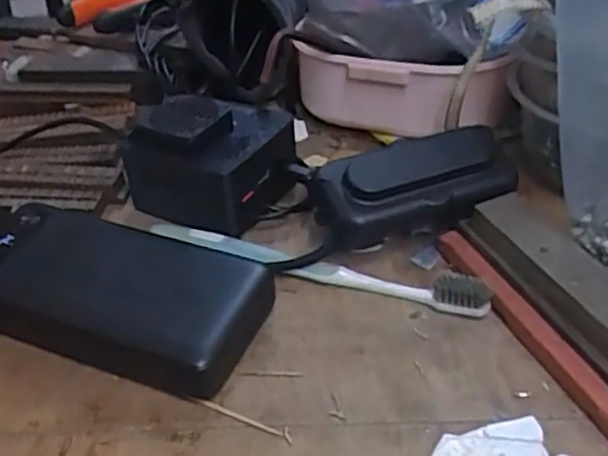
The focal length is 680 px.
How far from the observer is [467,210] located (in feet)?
1.164

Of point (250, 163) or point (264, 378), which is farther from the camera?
point (250, 163)

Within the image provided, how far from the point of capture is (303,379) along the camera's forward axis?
306 mm

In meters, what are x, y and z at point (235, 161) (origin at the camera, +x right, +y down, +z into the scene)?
(-0.036, -0.035, 0.360)

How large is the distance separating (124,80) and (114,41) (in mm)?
57

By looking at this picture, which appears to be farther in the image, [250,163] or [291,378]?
[250,163]

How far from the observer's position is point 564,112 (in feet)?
1.050

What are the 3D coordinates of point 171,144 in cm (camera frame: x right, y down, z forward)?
(-7.1, -4.5, 36.5)

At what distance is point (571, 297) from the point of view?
0.295 m

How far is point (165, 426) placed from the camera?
290 millimetres

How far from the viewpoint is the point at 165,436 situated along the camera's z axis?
11.31 inches

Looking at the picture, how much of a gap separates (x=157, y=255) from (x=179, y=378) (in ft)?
0.227

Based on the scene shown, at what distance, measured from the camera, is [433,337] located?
320 mm

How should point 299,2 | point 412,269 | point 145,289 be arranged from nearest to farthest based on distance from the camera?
point 145,289 < point 412,269 < point 299,2

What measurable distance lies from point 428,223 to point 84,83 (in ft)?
0.930

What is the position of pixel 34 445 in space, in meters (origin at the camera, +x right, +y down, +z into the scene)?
(-0.114, 0.092, 0.286)

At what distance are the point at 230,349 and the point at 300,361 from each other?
0.034 metres

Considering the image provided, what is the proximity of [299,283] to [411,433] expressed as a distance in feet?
0.339

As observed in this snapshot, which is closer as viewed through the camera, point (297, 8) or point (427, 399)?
point (427, 399)

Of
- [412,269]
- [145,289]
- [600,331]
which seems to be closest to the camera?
[600,331]

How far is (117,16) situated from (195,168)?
0.233 m

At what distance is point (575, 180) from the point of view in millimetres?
345

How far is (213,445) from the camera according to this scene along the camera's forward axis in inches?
11.15
